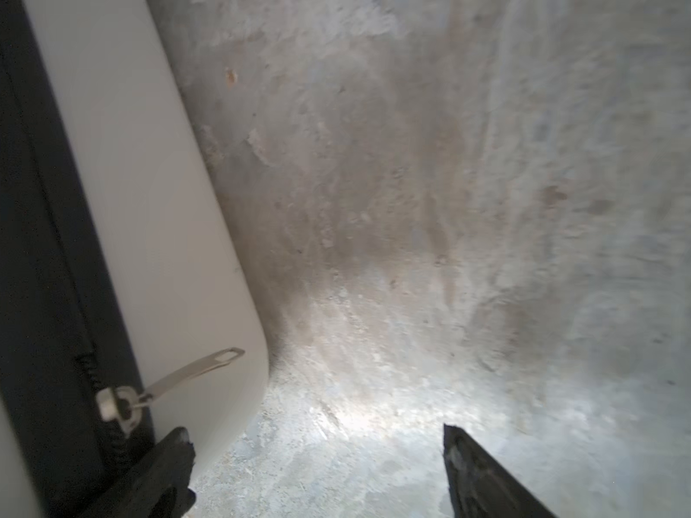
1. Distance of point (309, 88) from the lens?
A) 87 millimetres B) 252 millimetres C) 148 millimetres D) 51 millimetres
C
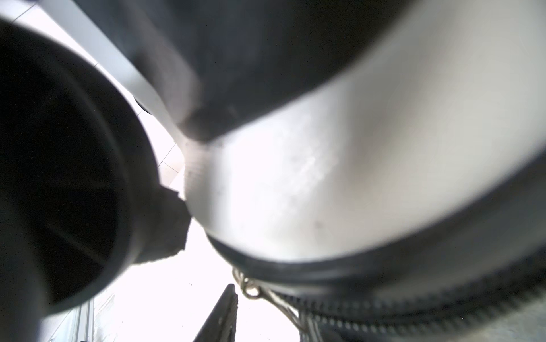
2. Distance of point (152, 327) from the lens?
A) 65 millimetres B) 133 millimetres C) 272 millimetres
C
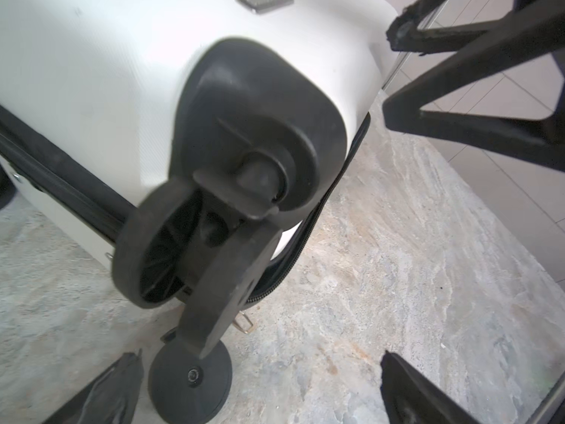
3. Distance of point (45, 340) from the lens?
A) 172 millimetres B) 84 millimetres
A
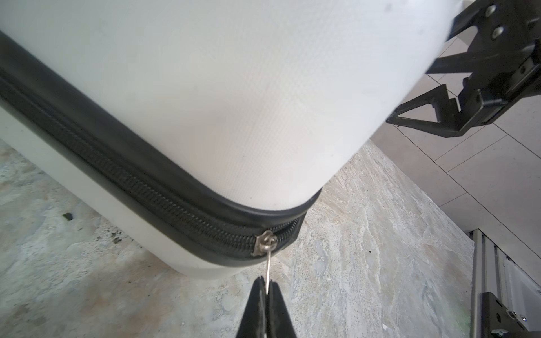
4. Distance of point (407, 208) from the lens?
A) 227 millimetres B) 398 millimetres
B
